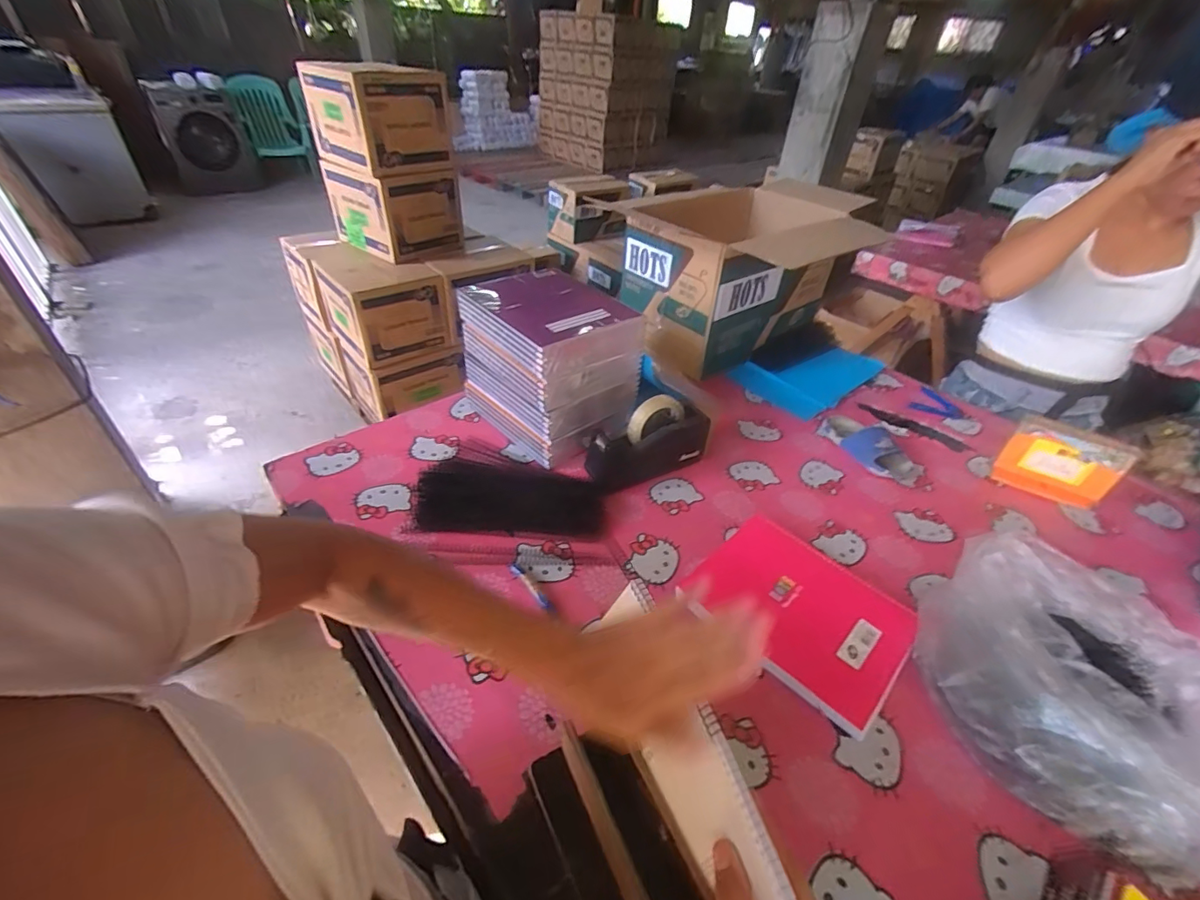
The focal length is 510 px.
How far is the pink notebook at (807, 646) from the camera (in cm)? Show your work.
Edges: (712, 551), (890, 691)
Actual size ≈ 29.2 cm
Apparent size = sqrt((890 - 712)^2 + (691 - 551)^2) = 226 px
Distance = focal length * actual size / apparent size = 510 * 29.2 / 226 = 65.9 cm
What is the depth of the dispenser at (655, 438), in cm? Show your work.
Edges: (585, 469), (708, 416)
Actual size ≈ 21.9 cm
Apparent size = sqrt((708 - 585)^2 + (469 - 416)^2) = 134 px
Distance = focal length * actual size / apparent size = 510 * 21.9 / 134 = 83.4 cm
